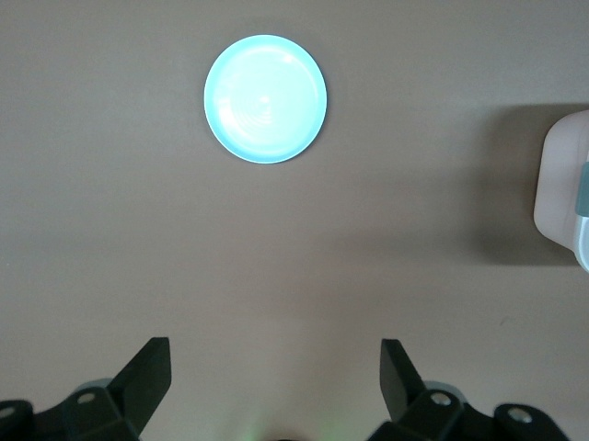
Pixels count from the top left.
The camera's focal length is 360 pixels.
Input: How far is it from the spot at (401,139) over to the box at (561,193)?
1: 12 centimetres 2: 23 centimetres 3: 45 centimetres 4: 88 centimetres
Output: 2: 23 centimetres
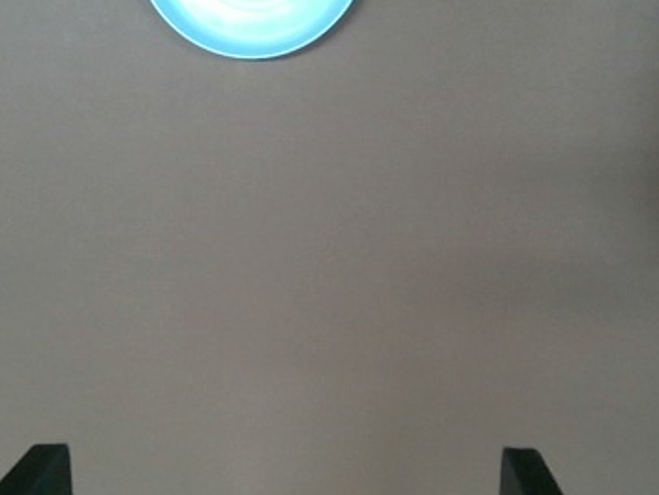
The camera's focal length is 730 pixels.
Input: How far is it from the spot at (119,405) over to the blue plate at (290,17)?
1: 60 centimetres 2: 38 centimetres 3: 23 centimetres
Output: 2: 38 centimetres
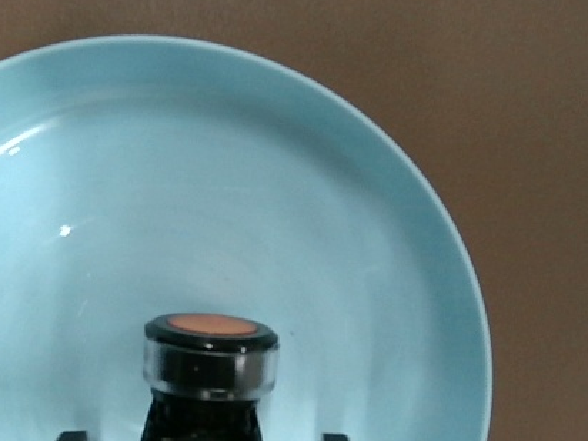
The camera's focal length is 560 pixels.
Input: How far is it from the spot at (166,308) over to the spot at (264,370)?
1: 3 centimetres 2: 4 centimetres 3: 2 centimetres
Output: 2: 4 centimetres
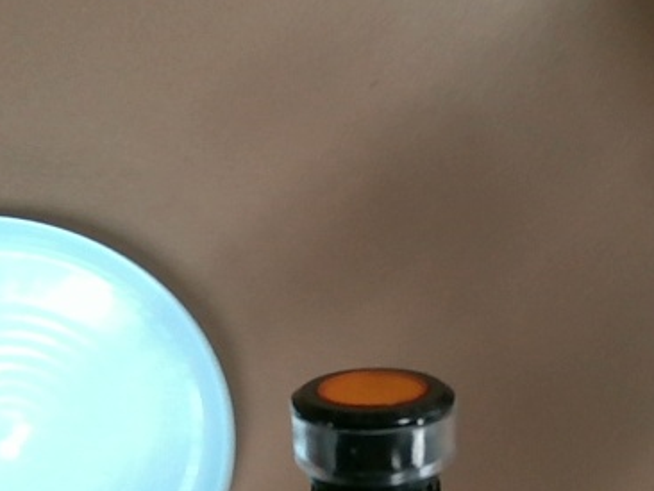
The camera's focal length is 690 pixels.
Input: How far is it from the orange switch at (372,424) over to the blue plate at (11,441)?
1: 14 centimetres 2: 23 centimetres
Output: 2: 23 centimetres
